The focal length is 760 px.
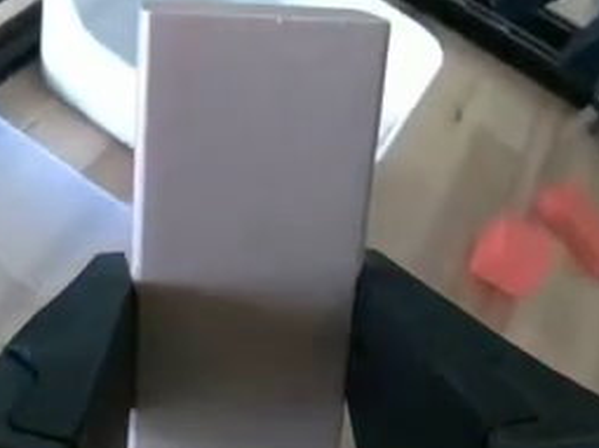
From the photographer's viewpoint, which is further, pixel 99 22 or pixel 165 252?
pixel 99 22

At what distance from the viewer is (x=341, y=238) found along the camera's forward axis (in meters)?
0.098

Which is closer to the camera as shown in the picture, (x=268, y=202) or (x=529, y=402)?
(x=529, y=402)

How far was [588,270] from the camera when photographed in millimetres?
508

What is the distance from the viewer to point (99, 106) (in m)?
0.402

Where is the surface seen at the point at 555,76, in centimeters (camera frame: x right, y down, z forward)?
(19.1, -11.4, 61.0)

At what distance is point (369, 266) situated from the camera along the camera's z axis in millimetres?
103

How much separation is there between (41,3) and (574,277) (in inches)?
14.26

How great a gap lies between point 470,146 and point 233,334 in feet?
1.497

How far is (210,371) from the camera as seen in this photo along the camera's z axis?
102mm

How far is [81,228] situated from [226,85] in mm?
299

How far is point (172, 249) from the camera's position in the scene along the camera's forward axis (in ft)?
0.313

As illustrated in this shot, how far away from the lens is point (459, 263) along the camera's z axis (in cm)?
46.7

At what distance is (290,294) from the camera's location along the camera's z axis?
0.100 m

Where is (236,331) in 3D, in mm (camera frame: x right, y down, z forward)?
(-9, 14, 101)

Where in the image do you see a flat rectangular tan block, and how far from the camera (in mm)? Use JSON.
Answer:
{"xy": [250, 212], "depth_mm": 95}

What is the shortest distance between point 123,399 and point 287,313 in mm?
24
